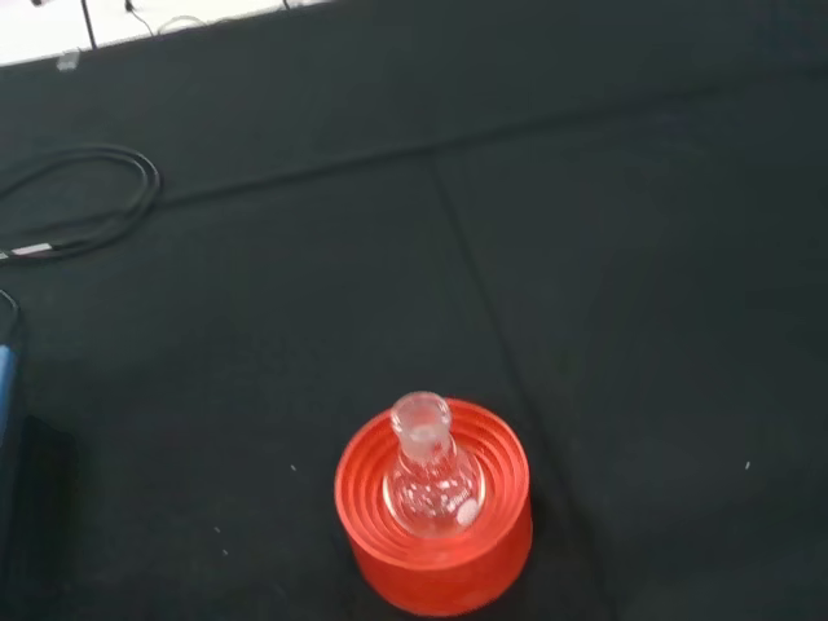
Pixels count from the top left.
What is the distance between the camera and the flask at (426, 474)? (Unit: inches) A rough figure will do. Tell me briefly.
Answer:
The flask at (426, 474) has a depth from the camera of 14 in.
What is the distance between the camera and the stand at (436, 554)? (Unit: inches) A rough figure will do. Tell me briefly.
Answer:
The stand at (436, 554) has a depth from the camera of 14 in.
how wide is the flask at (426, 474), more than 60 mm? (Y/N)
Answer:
N
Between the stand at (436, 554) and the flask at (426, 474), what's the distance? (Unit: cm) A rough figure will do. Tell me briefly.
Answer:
The estimated distance from the flask at (426, 474) to the stand at (436, 554) is 4 cm.
